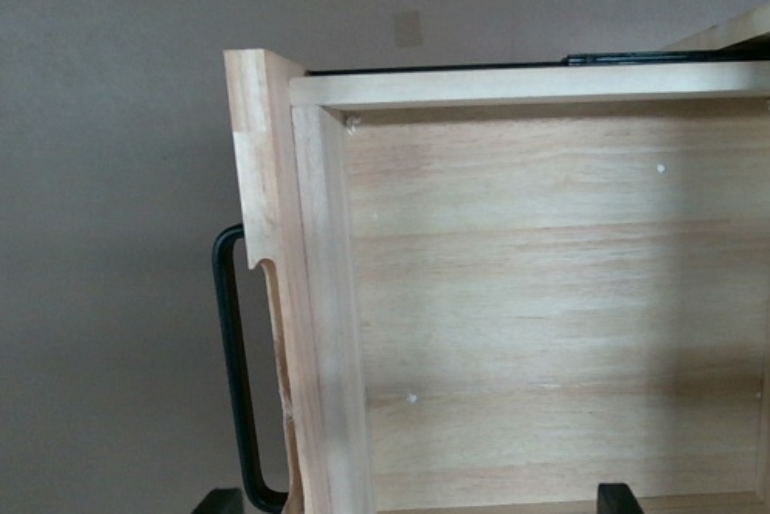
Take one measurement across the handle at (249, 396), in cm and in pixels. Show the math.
Actual span ≈ 16.0 cm
Edges: (222, 231), (268, 512)
Span in the image = √((268 - 222)² + (512 - 231)²) = 285 px
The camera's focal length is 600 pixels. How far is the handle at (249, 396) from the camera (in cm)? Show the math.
Depth = focal length · actual span / span in the image = 600 · 16.0 / 285 = 33.7 cm
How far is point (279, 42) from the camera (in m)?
0.54
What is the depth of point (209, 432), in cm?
61.6
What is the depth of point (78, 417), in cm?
60.9
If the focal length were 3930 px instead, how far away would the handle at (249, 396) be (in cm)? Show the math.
Depth = focal length · actual span / span in the image = 3930 · 16.0 / 285 = 220.6 cm
